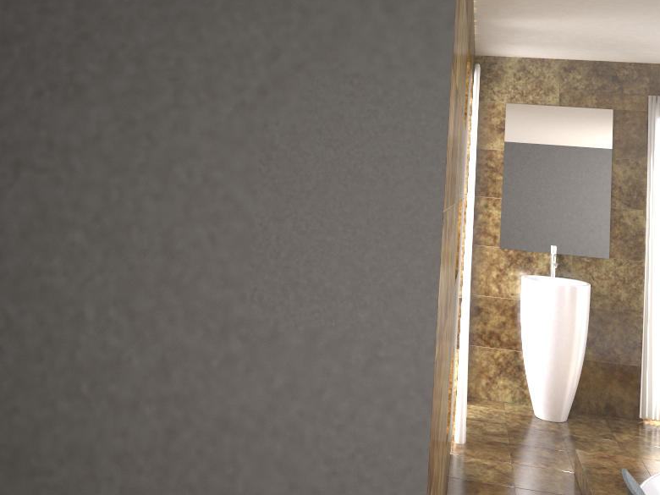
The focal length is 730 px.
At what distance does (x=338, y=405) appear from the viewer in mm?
1893

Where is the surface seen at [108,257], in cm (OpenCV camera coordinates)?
(-58, 2, 199)

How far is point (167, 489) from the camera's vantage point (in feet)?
6.54

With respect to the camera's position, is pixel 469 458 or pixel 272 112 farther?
pixel 469 458

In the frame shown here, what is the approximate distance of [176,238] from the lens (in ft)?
6.38

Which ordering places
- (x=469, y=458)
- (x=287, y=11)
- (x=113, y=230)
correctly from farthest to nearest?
(x=469, y=458) > (x=113, y=230) > (x=287, y=11)

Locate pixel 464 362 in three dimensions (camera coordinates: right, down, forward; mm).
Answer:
(795, 653, 4574)

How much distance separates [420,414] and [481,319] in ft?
12.6

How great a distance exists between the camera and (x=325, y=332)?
74.2 inches

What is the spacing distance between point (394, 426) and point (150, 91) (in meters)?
1.04

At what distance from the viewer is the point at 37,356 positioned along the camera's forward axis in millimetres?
2044

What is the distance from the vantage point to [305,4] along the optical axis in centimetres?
183

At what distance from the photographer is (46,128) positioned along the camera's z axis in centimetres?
200

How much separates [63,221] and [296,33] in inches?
31.6

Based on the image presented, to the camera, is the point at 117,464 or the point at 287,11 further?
the point at 117,464

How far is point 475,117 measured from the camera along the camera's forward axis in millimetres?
4451

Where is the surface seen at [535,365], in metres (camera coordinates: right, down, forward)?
(1.37, 0.76, 5.19)

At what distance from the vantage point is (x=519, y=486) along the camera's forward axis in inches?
163

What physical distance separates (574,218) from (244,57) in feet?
13.3

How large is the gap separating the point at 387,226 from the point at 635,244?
4.05 metres

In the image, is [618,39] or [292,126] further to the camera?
[618,39]

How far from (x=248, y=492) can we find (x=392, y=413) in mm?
401

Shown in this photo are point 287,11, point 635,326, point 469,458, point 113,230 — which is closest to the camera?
point 287,11
